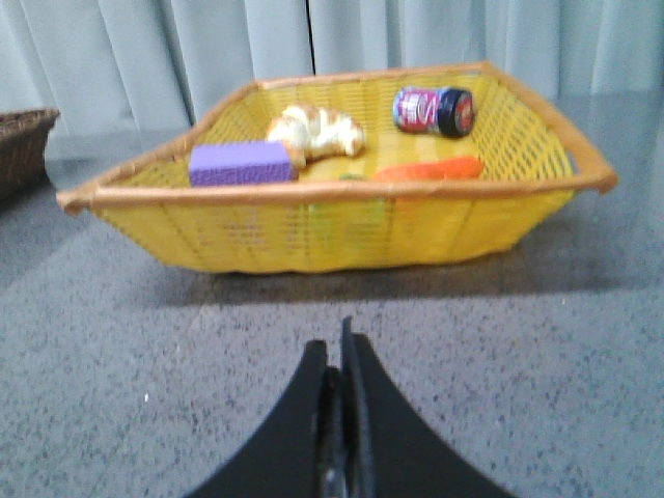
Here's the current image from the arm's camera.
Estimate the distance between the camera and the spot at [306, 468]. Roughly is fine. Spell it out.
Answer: seven centimetres
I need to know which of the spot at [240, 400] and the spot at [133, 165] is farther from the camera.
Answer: the spot at [133, 165]
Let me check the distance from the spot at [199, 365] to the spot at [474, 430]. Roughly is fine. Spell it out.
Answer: fourteen centimetres
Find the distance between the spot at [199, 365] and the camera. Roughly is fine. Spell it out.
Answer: twenty-six centimetres
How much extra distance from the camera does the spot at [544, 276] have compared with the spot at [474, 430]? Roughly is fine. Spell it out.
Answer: nine centimetres
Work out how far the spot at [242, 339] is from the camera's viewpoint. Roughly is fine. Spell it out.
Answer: twenty-eight centimetres
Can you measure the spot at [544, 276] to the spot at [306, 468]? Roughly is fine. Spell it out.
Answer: twenty-seven centimetres
